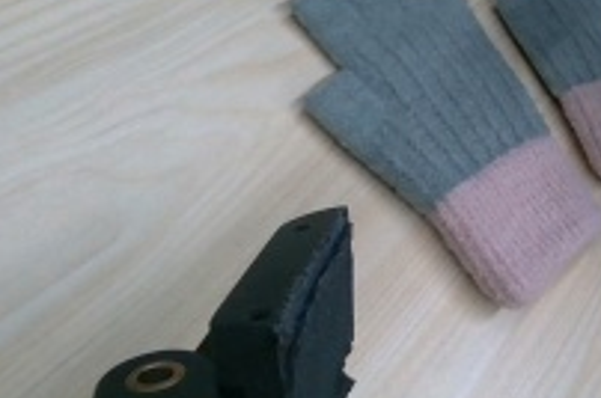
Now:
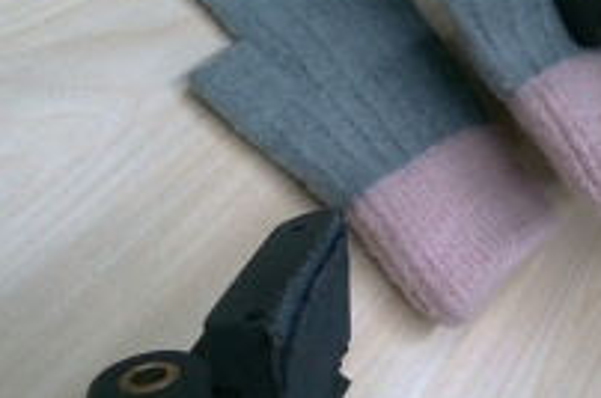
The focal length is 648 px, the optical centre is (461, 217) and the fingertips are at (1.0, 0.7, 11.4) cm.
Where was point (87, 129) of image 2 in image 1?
[230, 144]
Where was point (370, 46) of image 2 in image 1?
[447, 70]
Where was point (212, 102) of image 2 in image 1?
[323, 121]
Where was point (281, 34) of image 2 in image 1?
[375, 62]
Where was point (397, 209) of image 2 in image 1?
[471, 210]
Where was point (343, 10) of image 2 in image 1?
[425, 39]
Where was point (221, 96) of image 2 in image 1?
[330, 116]
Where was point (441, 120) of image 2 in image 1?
[506, 134]
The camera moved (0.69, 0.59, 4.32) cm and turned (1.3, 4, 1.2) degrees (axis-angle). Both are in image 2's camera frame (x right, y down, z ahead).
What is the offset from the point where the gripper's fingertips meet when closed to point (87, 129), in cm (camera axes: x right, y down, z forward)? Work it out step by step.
Match in image 1: (230, 144)
Lens distortion: small
Corrected for the turn = (230, 144) rotated by (-1.3, -4, -1.2) degrees = (177, 162)
Disparity in x = 177 − 87 = 90 px
Pixels from centre = 177 − 461 = -284 px
Depth = (focal length × move right − pixels from centre × move ahead) / disparity = (648 × 0.69 − (-284) × 4.32) / 90 = (447.12 − (-1226.88)) / 90 = 1674 / 90 = 18.6 cm
Right of the camera = (x − centre x) × depth / focal length = (87 − 461) × 18.6 / 648 = -10.7 cm
Down from the camera = (y − centre y) × depth / focal length = (129 − 217) × 18.6 / 648 = -2.5 cm
From the fingertips = (right, down, depth) − fingertips = (-10.7, -2.5, 18.6) − (1.0, 0.7, 11.4) = (-11.7, -3.2, 7.2) cm
If I closed now, would that point be between the fingertips? no
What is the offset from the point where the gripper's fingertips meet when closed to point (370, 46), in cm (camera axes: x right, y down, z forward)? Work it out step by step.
Match in image 1: (447, 70)
Lens distortion: small
Corrected for the turn = (447, 70) rotated by (-1.3, -4, -1.2) degrees = (399, 86)
Disparity in y = 86 − 46 = 40 px
Pixels from centre = 86 − 217 = -131 px
Depth = (focal length × move down − pixels from centre × move ahead) / disparity = (648 × 0.59 − (-131) × 4.32) / 40 = (382.32 − (-565.92)) / 40 = 948.24 / 40 = 23.7 cm
Right of the camera = (x − centre x) × depth / focal length = (370 − 461) × 23.7 / 648 = -3.3 cm
Down from the camera = (y − centre y) × depth / focal length = (46 − 217) × 23.7 / 648 = -6.3 cm
From the fingertips = (right, down, depth) − fingertips = (-3.3, -6.3, 23.7) − (1.0, 0.7, 11.4) = (-4.3, -7.0, 12.3) cm
If I closed now, would that point be between the fingertips? no
